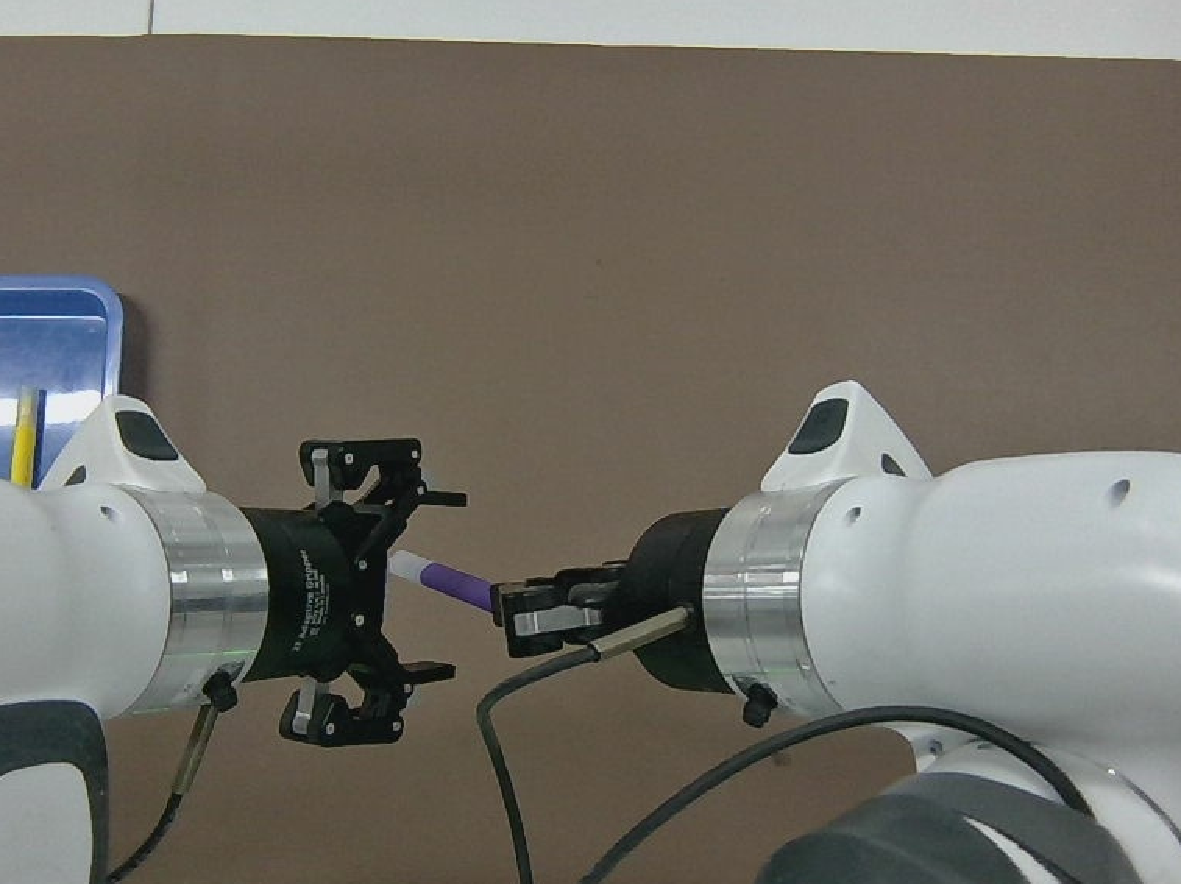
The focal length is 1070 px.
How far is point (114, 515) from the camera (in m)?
0.383
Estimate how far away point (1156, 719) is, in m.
0.282
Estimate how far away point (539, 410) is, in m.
0.889
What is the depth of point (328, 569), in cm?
46.4
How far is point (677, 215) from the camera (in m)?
0.920
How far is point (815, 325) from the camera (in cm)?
89.9
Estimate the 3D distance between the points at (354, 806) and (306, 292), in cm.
42.2
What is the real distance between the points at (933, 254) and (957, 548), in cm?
66.4
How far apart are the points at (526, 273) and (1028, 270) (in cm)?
42.9
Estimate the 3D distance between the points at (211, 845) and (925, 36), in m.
0.899
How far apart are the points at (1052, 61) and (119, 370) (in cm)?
83.4
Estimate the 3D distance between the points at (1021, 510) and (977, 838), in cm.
9.1
